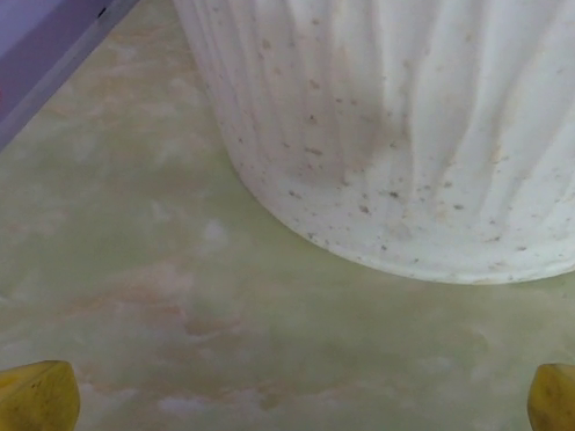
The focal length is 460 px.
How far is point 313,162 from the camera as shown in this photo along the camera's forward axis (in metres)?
0.143

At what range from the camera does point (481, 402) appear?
0.143 metres

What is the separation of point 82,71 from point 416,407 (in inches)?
10.41

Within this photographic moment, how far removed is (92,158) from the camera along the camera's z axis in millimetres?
231

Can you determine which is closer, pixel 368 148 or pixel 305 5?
pixel 305 5

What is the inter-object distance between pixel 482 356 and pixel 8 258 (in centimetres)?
19.3

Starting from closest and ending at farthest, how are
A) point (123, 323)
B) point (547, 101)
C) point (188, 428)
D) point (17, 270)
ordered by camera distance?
point (547, 101) < point (188, 428) < point (123, 323) < point (17, 270)

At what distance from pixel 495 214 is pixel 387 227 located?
0.034 metres

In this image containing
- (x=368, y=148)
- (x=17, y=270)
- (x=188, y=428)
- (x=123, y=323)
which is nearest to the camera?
(x=368, y=148)

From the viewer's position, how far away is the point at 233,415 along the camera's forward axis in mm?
148

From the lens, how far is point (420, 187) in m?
0.128

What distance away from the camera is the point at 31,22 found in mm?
337

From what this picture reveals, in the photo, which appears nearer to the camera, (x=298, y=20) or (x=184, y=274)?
(x=298, y=20)

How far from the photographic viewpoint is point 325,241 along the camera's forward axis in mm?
178

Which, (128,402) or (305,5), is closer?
(305,5)

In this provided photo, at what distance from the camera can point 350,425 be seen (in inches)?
5.61

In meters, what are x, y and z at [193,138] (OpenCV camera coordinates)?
(-0.048, -0.039, 0.233)

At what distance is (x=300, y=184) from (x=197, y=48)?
0.058 meters

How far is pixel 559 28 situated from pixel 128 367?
16.0 cm

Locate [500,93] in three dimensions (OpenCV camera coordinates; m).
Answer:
(0.046, -0.026, 0.097)

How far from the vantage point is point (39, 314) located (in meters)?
0.178

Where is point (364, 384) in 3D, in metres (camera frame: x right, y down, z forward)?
(0.026, 0.056, 0.150)

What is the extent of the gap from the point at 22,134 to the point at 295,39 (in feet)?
0.661
